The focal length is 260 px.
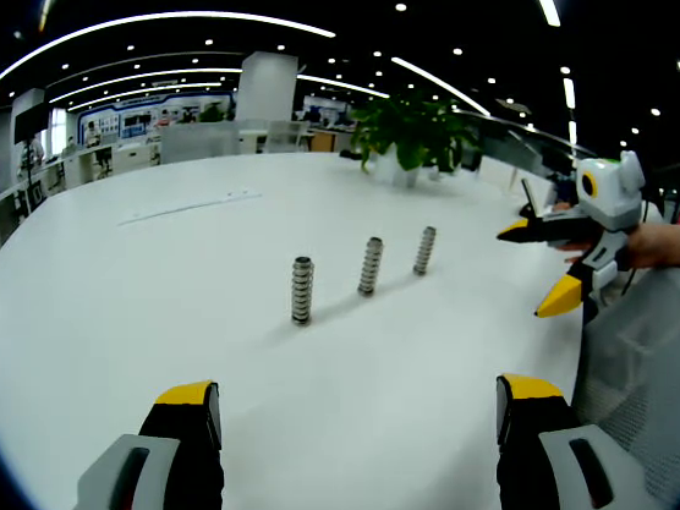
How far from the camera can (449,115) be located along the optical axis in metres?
0.59

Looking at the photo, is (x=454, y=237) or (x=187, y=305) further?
(x=454, y=237)

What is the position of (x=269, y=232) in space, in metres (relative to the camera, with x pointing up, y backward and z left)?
(0.031, -0.356, 0.100)

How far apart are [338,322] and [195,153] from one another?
1328 mm

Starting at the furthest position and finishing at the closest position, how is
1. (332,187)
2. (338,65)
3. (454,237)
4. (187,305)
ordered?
1. (338,65)
2. (332,187)
3. (454,237)
4. (187,305)

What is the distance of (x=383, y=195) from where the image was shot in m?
0.61

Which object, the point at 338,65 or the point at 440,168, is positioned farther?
the point at 338,65

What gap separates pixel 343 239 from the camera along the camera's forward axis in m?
0.36

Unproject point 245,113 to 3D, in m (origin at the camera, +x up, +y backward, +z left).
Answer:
(3.138, -4.824, 2.123)

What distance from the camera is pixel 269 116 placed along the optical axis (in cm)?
502.9

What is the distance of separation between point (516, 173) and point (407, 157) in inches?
38.41

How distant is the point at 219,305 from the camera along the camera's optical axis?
8.41 inches

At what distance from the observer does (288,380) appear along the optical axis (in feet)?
0.52

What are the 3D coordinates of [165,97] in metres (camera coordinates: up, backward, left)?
(4.296, -4.821, 4.782)

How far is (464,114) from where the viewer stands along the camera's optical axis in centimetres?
534.6

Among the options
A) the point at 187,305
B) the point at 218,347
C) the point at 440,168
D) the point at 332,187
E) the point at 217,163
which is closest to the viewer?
the point at 218,347

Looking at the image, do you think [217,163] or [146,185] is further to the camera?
[217,163]

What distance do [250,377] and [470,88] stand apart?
21.503 ft

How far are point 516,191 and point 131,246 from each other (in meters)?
1.56

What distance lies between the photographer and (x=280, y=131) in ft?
9.30

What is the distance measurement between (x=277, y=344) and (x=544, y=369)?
0.25 meters

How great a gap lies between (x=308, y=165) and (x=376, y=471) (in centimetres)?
87.4

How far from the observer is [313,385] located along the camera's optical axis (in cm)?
15.8
